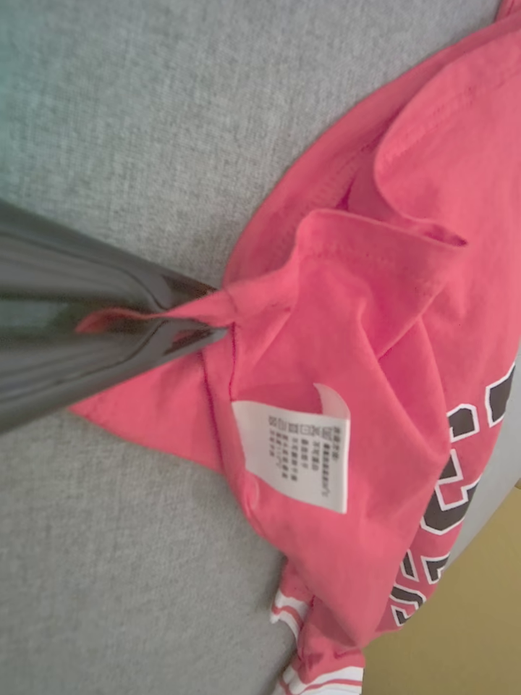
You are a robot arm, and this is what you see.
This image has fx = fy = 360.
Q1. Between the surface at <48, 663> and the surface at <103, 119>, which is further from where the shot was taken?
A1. The surface at <48, 663>.

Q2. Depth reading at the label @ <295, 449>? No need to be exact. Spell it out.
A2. Ten centimetres.

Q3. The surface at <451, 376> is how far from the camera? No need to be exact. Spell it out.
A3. Sixteen centimetres.

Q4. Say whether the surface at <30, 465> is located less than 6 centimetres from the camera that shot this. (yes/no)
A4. No.

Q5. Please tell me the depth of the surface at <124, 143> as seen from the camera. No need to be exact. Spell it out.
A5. Seven centimetres.

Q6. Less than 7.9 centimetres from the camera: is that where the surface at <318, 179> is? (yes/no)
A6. No.

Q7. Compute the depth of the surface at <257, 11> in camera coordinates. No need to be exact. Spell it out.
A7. Eight centimetres.

